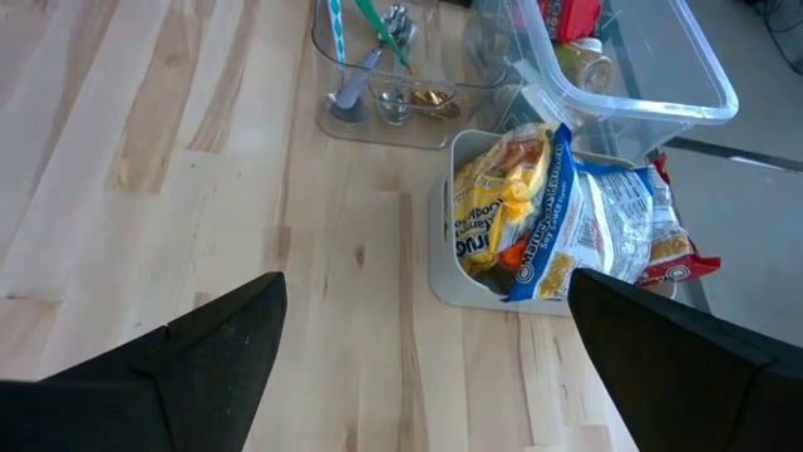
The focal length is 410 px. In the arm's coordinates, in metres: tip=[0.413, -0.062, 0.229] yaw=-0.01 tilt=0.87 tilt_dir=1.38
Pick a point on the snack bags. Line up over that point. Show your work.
Snack bags: at (566, 220)
Spot straight below the gripper: (348, 389)
Error right in the picture: about 0.137 m
Error up in the picture: about 0.104 m
Picture right, in the arm's axes = (cos(yaw), sin(yaw)) = (cos(-0.01), sin(-0.01)) = (1.000, -0.010)
Picture up, in the arm's axes = (-sin(yaw), cos(yaw)) = (0.010, 1.000)
Move = error right * picture right + error up * picture up = 0.137 * (1.000, -0.010) + 0.104 * (0.010, 1.000) = (0.138, 0.103) m
Target = tip + move = (0.413, -0.062) + (0.138, 0.103) = (0.551, 0.041) m
Distance to move = sqrt(0.138^2 + 0.103^2) = 0.172 m
Lined up before moving (within 0.02 m)? 0.172 >= 0.02, so no
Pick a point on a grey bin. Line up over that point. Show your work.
Grey bin: at (442, 271)
Spot straight below the gripper: (348, 389)
Error right in the picture: about 0.067 m
Error up in the picture: about 0.089 m
Picture right, in the arm's axes = (cos(yaw), sin(yaw)) = (cos(-0.01), sin(-0.01)) = (1.000, -0.010)
Picture up, in the arm's axes = (-sin(yaw), cos(yaw)) = (0.010, 1.000)
Move = error right * picture right + error up * picture up = 0.067 * (1.000, -0.010) + 0.089 * (0.010, 1.000) = (0.068, 0.088) m
Target = tip + move = (0.413, -0.062) + (0.068, 0.088) = (0.481, 0.026) m
Distance to move = sqrt(0.068^2 + 0.088^2) = 0.111 m
Lined up before moving (within 0.02 m)? 0.111 >= 0.02, so no
